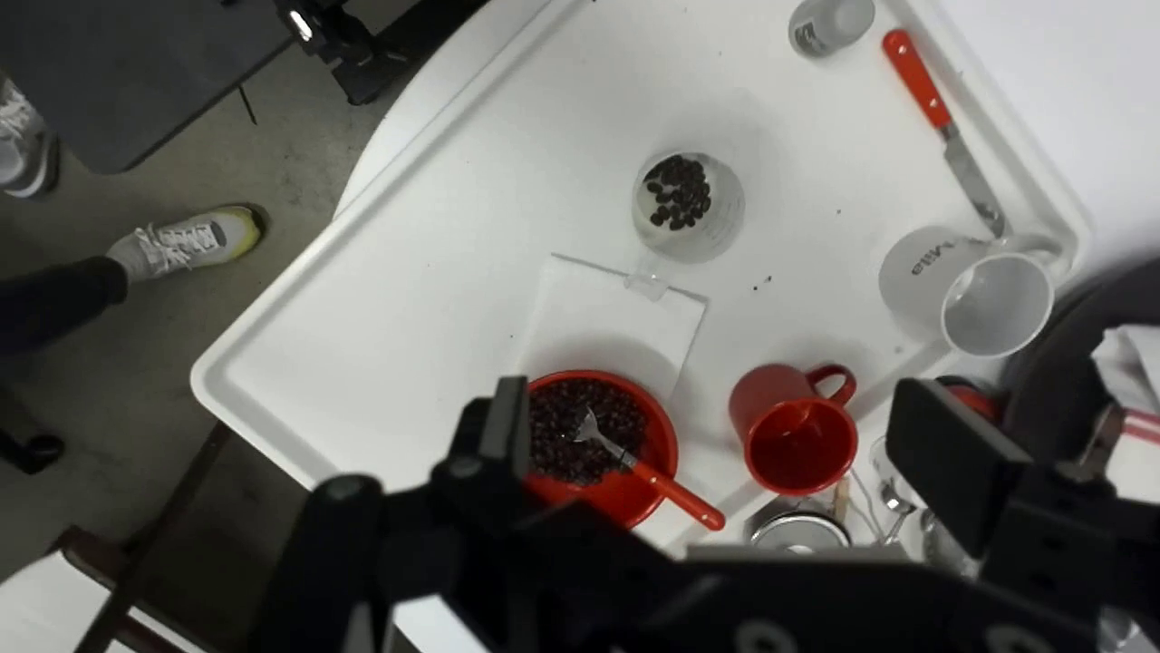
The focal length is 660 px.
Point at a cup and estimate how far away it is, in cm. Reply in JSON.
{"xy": [795, 427], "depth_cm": 60.5}
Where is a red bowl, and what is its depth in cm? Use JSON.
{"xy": [622, 495], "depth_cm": 62.8}
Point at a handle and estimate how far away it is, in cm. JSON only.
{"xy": [903, 57], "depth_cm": 51.3}
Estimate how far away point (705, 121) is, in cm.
54.1
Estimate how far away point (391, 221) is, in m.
0.568
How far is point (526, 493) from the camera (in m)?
0.110
